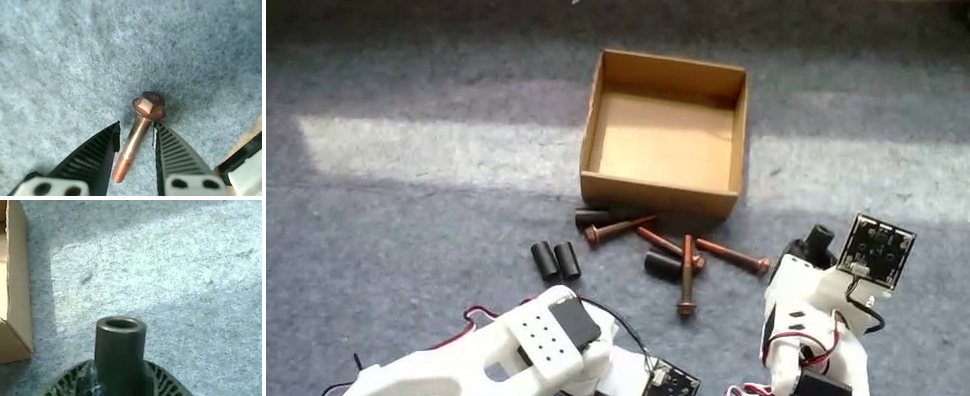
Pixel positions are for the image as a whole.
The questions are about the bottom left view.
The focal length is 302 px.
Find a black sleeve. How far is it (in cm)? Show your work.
Pixel: (119, 350)
Edge pixels: (96, 368), (144, 366)
Size in the image = √((144 − 96)² + (368 − 366)²) = 48 px
Actual size ≈ 1.9 cm
Depth = focal length × actual size ÷ size in the image = 302 × 1.9 ÷ 48 = 12.0 cm
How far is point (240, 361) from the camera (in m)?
0.212
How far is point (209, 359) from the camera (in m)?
0.214
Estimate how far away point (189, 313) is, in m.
0.233
